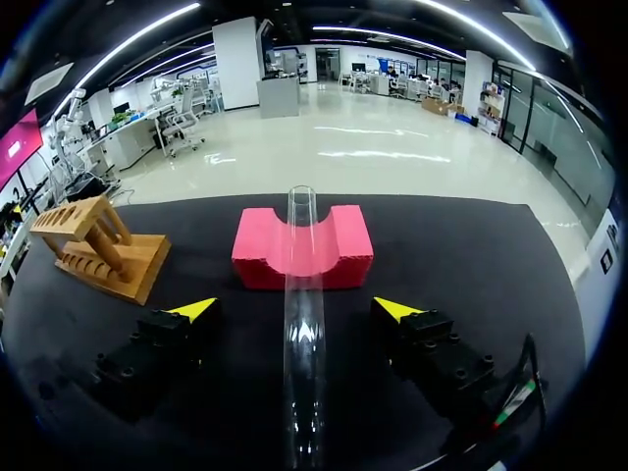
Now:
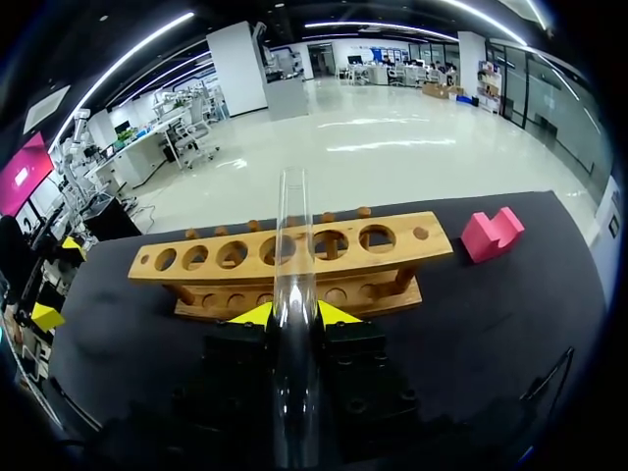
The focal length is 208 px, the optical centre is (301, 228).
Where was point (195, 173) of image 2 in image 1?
[179, 162]
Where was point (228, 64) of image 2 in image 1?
[229, 57]
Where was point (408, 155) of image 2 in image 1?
[389, 165]
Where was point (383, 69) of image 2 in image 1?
[385, 79]
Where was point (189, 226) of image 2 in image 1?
hidden
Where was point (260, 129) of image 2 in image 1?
[249, 125]
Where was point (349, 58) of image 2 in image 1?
[353, 65]
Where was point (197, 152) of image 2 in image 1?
[183, 142]
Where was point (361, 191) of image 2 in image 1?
hidden
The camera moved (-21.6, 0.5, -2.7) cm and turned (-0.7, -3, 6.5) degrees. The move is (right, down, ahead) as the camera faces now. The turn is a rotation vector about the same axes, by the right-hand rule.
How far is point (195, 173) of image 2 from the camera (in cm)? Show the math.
In image 1: (179, 162)
Lens distortion: too large to triangulate
Depth ~ 237.1 cm
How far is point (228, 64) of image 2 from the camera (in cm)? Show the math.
In image 1: (229, 57)
Lens distortion: too large to triangulate
Depth ~ 329.8 cm
